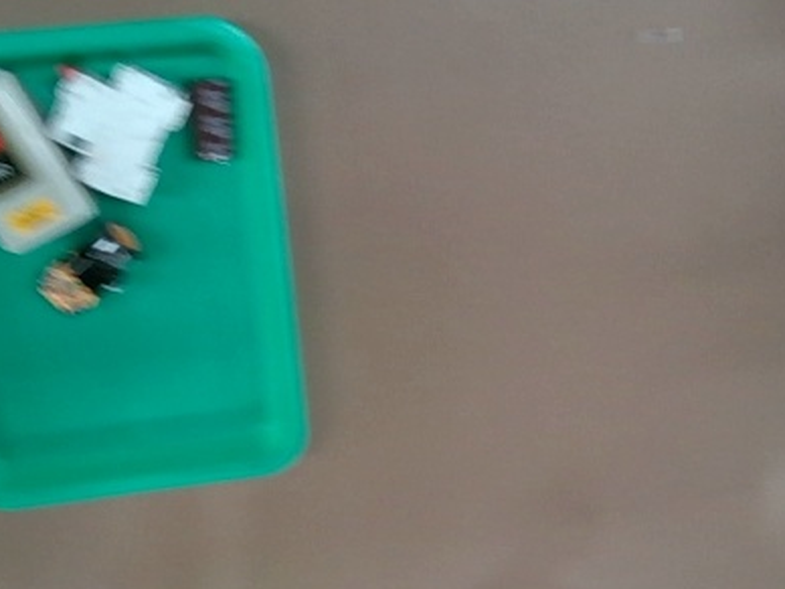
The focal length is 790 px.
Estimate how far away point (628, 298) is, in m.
0.63
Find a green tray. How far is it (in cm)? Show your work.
Pixel: (166, 389)
Endpoints: (39, 30), (91, 497)
Size in pixels = sqrt((91 - 39)^2 + (497 - 30)^2) = 470 px
Physical size: about 33.0 cm
Distance = focal length * physical size / size in pixels = 790 * 33.0 / 470 = 55.5 cm
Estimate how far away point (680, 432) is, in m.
0.70
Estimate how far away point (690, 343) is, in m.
0.66
